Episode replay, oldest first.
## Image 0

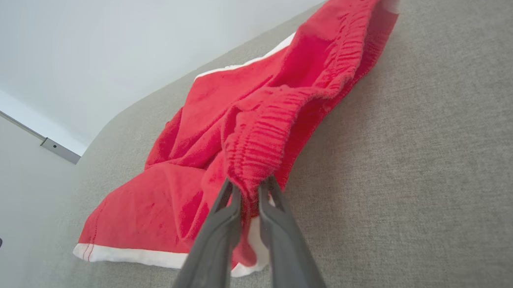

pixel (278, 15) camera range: 561 millimetres.
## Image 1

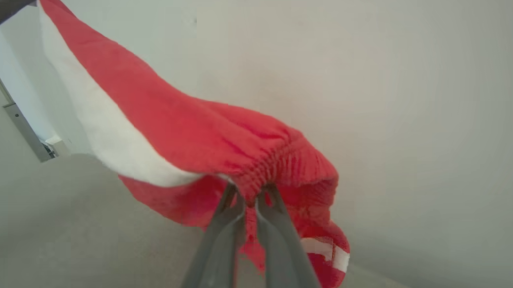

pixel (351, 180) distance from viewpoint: 370 millimetres.
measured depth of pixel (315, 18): 319 millimetres.
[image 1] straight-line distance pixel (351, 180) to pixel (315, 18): 232 millimetres.
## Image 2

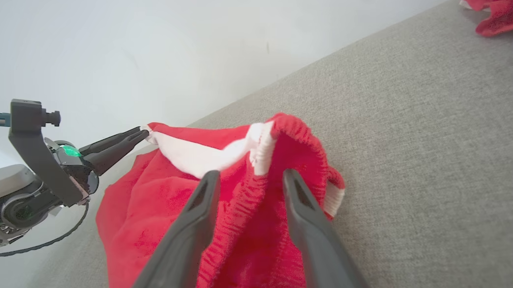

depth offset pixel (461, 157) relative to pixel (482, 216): 23 millimetres.
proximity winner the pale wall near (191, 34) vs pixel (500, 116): Pixel (500, 116).
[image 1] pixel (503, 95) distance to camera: 241 millimetres.
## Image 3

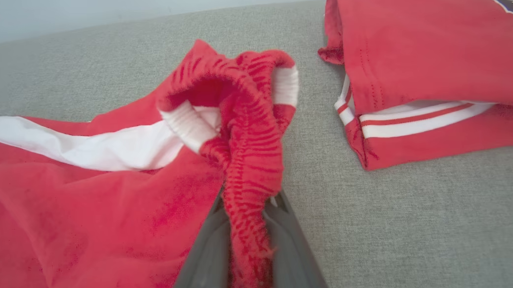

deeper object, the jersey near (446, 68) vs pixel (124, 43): Pixel (124, 43).
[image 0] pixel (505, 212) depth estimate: 105 millimetres.
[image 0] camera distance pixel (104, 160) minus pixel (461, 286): 308 millimetres.
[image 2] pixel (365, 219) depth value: 121 millimetres.
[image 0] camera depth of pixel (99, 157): 434 millimetres.
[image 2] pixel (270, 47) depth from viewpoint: 477 millimetres.
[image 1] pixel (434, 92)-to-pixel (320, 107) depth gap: 83 millimetres.
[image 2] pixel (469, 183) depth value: 107 millimetres.
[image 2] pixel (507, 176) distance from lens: 100 millimetres.
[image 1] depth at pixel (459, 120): 269 millimetres.
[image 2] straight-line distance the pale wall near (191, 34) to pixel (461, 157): 487 millimetres.
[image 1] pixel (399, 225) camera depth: 353 millimetres.
